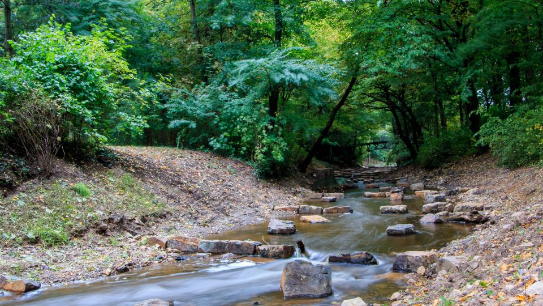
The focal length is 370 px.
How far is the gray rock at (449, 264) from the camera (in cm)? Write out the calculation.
Opposite edges: (436, 263), (464, 262)
True size ≈ 34.3 cm
Size in the image = sqrt((464 - 436)^2 + (263 - 262)^2) = 28 px
Distance = focal length * true size / size in the image = 370 * 34.3 / 28 = 453.2 cm
